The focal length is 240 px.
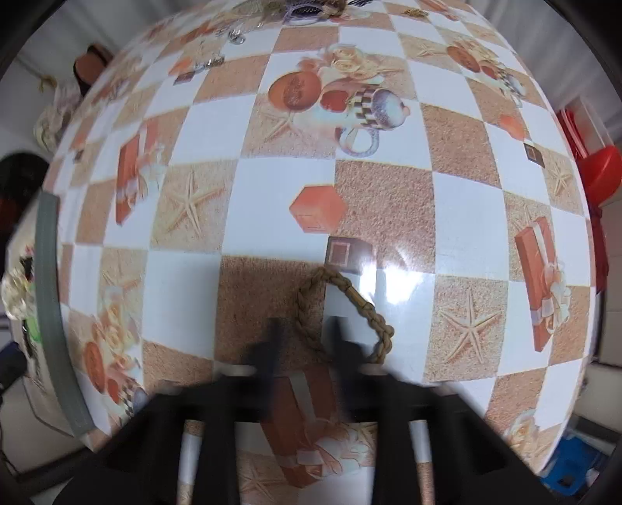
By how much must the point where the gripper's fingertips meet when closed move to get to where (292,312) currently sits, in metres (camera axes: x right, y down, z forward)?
(-0.008, -0.010, 0.001)

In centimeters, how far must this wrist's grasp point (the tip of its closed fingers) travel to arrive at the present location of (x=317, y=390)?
3.7

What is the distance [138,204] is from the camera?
0.152 meters

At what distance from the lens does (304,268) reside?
0.435 ft

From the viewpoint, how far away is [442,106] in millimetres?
135

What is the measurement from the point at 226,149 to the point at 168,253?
82mm

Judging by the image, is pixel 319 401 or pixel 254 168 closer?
pixel 319 401

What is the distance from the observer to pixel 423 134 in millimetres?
134

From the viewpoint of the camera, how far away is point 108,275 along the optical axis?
14.9 centimetres

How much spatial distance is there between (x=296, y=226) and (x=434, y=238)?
0.269 ft

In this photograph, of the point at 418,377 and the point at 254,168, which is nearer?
the point at 418,377

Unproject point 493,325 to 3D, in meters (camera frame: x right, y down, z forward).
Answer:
(0.122, 0.039, 0.115)

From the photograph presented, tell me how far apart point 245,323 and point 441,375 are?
122mm

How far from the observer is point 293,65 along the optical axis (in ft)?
0.502

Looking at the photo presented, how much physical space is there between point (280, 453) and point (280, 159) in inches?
7.58

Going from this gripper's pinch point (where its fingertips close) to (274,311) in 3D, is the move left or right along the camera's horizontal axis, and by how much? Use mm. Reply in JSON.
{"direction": "left", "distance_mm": 18}

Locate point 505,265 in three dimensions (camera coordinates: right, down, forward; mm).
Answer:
(134, 1, 118)

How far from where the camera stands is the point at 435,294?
0.403ft

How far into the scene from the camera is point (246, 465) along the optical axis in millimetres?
121

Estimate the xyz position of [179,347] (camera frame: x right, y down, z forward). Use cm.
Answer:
(-8.3, 5.5, 13.5)

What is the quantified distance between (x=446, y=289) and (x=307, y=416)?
0.111 meters

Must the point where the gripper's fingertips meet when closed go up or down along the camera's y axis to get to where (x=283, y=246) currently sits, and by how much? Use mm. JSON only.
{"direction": "up", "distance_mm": 47}

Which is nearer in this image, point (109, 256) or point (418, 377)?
point (418, 377)

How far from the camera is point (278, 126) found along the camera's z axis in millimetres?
145

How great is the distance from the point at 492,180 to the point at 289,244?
5.99 inches
